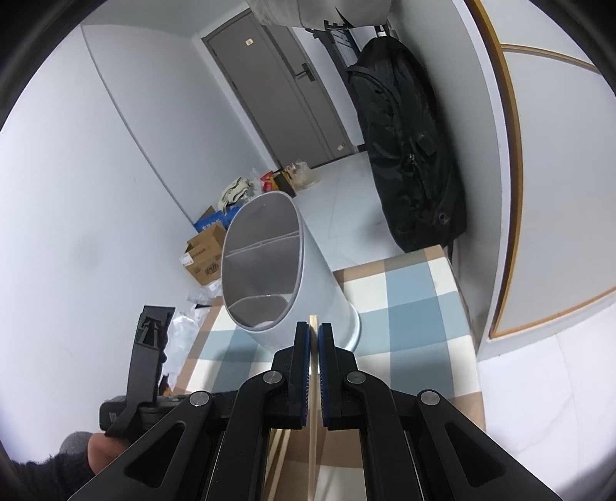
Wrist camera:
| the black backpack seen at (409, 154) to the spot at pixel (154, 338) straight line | 41 centimeters. |
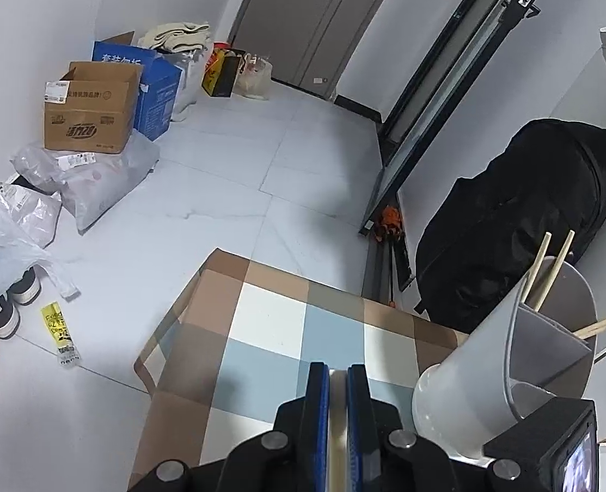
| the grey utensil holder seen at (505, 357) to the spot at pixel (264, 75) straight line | 195 centimeters. |
